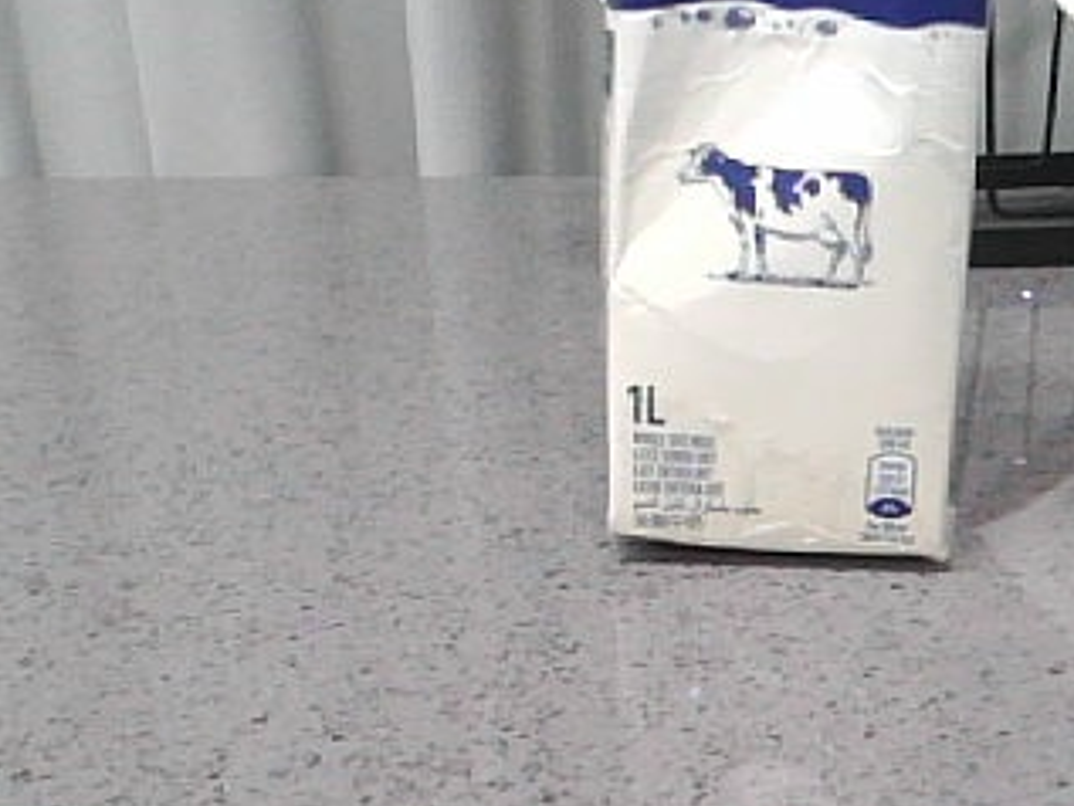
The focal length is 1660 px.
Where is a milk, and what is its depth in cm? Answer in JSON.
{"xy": [794, 11], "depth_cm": 31.3}
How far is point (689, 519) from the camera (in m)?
0.359
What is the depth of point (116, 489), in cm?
41.1
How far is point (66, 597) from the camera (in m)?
0.355
